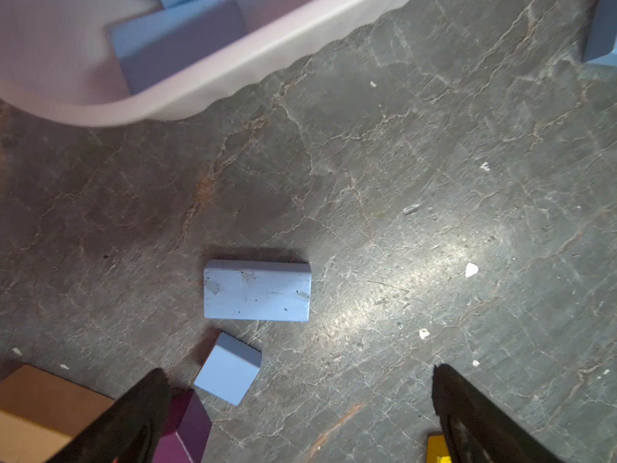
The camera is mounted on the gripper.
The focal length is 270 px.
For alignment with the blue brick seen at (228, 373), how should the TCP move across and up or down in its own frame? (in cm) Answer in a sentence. Move 4.3 cm to the left and 5.7 cm down.
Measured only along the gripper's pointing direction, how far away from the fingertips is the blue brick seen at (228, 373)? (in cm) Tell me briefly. 4.4 cm forward.
